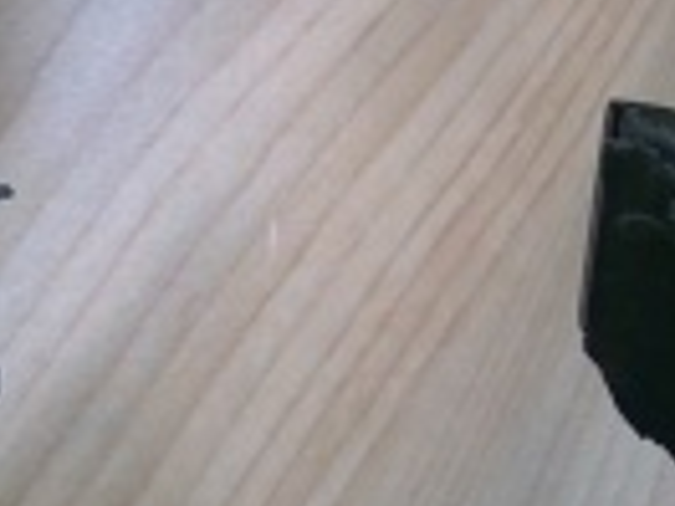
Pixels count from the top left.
[request] How far apart, point to point, are the surface at 672,334 and the surface at 288,263?
[reply] Straight line: 87mm.
[request] Camera-to-surface at 12,171 range?
[reply] Maybe 164mm.
[request] What's the distance to the surface at 288,263 from the camera position?
[reply] 173mm, roughly.
[request] distance camera the surface at 559,237
[reply] That's 190mm.
[request] If you measured straight from the surface at 662,74 to the surface at 12,171 with a ruler, what would you get?
[reply] The distance is about 118mm.
